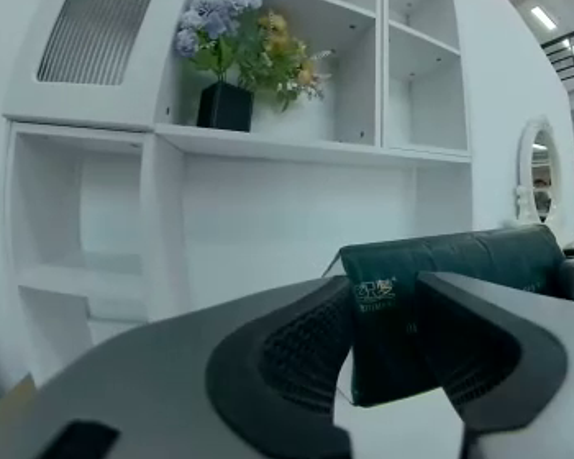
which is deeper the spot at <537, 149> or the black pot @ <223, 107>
the spot at <537, 149>

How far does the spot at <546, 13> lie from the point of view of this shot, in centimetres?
Roughly 170.3 centimetres.

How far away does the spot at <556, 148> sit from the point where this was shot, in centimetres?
I'd estimate 82.6 centimetres.

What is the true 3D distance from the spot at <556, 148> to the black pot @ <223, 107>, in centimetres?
Around 173.0 centimetres, point to point.

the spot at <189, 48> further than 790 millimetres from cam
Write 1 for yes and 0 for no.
0

